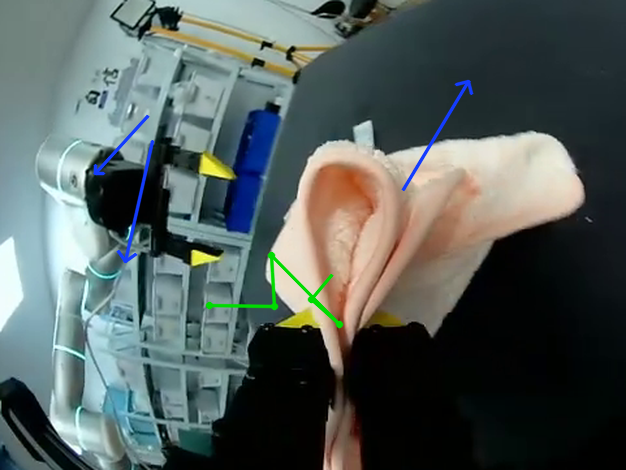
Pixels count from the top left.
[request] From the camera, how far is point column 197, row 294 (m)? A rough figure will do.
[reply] 2.0 m
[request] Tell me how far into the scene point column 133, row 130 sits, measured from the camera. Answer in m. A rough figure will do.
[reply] 1.5 m
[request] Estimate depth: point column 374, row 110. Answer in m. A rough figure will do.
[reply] 0.3 m
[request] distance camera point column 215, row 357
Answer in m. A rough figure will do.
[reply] 2.2 m
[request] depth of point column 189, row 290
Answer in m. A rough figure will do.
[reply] 2.0 m
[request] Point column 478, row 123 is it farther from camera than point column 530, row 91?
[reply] Yes
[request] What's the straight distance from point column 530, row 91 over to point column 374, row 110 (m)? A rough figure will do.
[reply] 0.2 m
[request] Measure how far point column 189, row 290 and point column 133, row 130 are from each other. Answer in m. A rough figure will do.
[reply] 1.2 m
